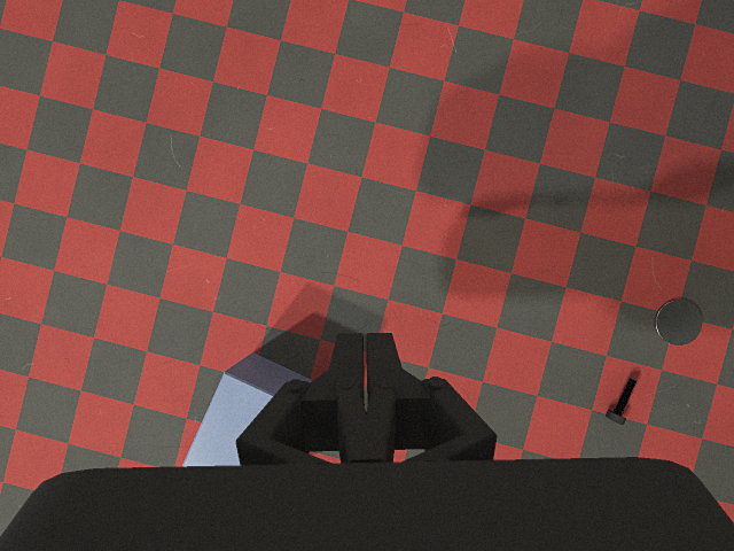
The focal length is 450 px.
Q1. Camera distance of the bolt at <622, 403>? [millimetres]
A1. 241 millimetres.

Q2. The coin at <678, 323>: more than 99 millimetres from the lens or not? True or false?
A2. True.

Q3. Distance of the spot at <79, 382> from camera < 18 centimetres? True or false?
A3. False.

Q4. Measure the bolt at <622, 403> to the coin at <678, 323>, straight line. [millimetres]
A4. 53 millimetres.

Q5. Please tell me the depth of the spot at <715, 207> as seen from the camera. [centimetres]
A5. 24.4 centimetres.

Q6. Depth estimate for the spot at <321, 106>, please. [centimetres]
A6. 24.8 centimetres.

